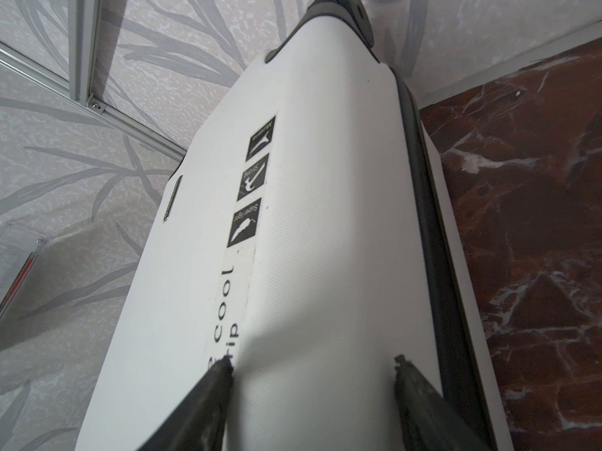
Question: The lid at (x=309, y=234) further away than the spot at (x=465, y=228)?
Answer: No.

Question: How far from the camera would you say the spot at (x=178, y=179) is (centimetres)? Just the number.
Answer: 27.0

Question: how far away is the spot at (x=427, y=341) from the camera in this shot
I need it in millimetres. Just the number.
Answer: 109

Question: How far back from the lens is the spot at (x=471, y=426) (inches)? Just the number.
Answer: 4.2

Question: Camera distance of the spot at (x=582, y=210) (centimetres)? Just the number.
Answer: 19.6

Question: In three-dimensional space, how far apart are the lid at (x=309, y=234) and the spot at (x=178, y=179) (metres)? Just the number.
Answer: 0.216

